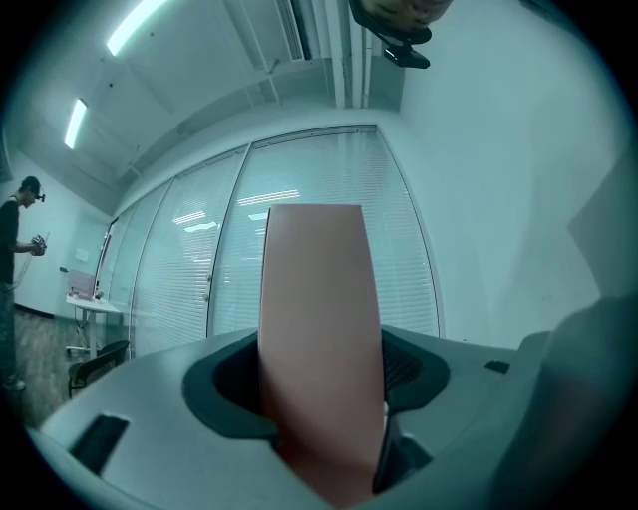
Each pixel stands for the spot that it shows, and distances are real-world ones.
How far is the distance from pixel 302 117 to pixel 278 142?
0.412m

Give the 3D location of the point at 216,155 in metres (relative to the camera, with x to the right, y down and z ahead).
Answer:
(-0.993, -0.944, 1.126)

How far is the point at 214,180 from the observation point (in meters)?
1.021

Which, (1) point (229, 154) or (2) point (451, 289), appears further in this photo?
(1) point (229, 154)

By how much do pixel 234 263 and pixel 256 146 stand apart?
105.1 centimetres

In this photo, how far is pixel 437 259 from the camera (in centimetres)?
57.7

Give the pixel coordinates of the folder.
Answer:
(320, 328)

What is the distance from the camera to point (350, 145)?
0.919 meters

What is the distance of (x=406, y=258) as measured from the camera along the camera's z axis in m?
0.620

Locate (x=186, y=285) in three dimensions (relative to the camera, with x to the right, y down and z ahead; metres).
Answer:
(-0.803, 0.191, 0.723)

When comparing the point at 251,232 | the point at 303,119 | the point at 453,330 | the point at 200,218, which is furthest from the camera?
the point at 303,119

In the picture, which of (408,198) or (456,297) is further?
(408,198)

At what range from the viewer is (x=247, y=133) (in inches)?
45.65

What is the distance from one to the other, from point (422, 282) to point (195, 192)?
1.700m

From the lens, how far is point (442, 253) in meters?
0.579

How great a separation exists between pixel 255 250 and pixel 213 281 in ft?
0.966

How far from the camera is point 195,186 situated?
1058 mm

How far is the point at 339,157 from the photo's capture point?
2.903 ft
